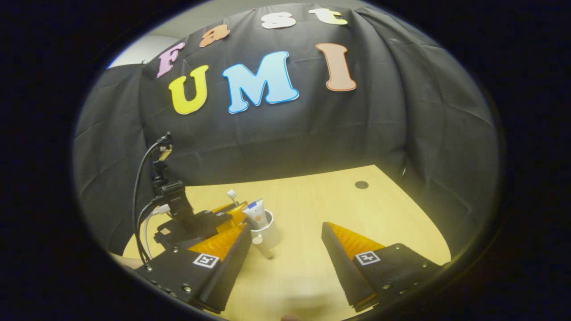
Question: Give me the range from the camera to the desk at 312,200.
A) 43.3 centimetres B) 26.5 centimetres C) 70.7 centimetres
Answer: A

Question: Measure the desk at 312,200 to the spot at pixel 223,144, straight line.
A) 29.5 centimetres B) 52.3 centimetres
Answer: B

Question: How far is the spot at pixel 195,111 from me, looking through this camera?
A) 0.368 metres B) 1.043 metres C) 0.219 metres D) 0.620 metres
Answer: D

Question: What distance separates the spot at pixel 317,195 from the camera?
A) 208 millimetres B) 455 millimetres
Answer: B

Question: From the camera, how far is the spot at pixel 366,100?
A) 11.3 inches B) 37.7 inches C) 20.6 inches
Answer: C

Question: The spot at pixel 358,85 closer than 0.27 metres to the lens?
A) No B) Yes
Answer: A

